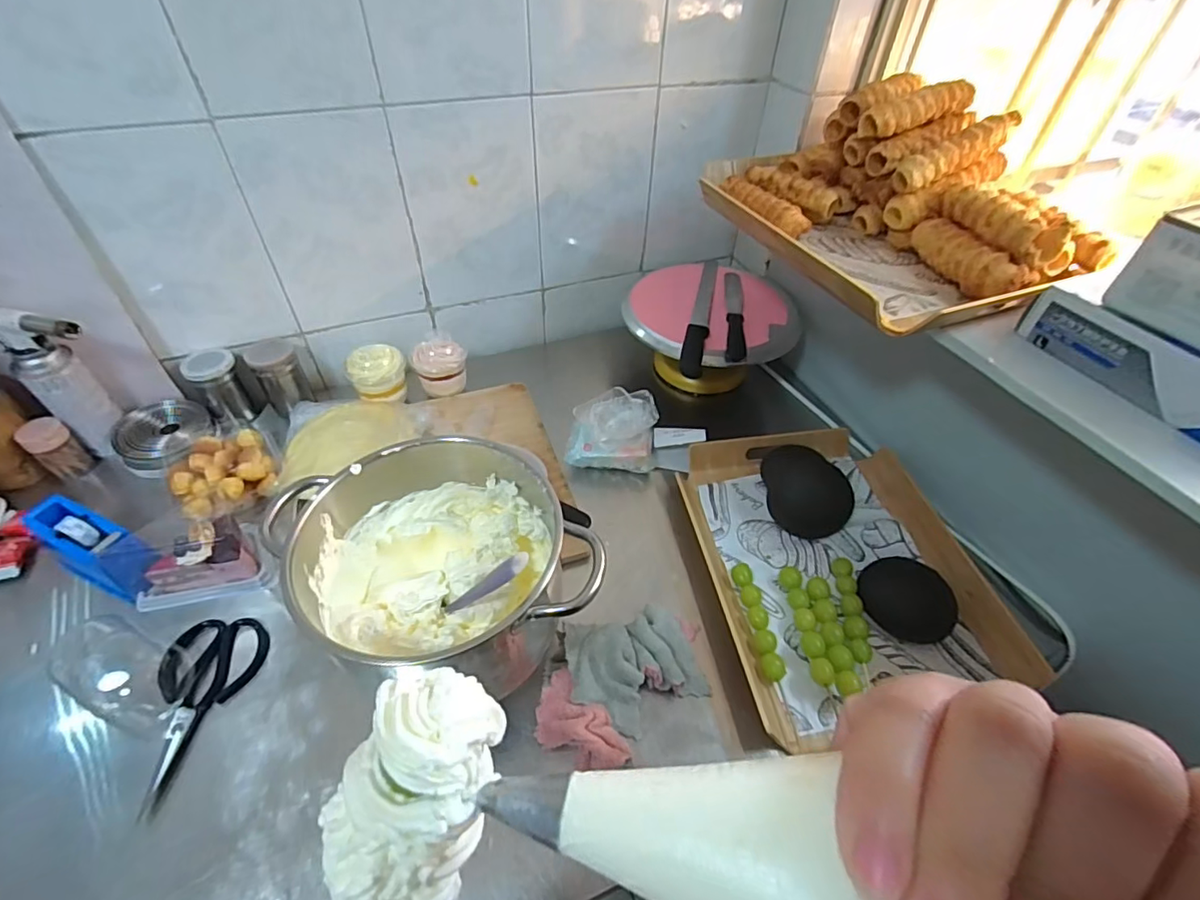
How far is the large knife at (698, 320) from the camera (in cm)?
87.3
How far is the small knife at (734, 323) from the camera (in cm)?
88.4
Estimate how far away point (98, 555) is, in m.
0.616
